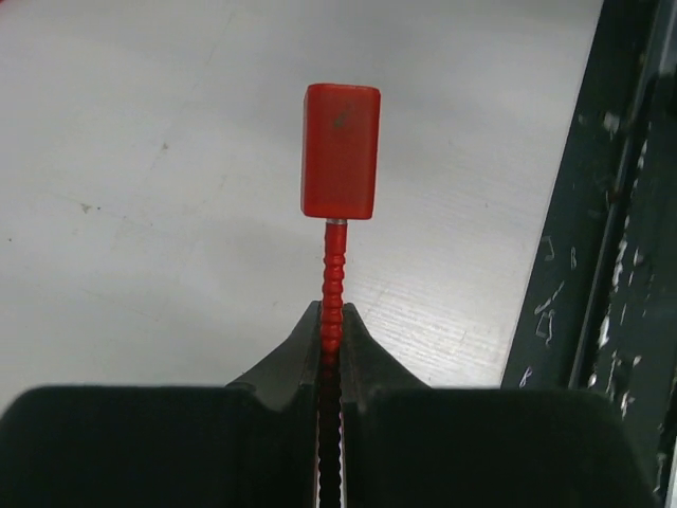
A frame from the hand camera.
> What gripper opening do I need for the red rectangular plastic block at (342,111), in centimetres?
roughly 1.7 centimetres
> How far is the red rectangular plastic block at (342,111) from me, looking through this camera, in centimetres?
roughly 9.6 centimetres
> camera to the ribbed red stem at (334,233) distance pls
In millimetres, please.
roughly 105 millimetres
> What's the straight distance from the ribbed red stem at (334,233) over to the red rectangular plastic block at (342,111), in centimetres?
roughly 2.9 centimetres
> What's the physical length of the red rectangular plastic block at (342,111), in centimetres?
roughly 3.1 centimetres
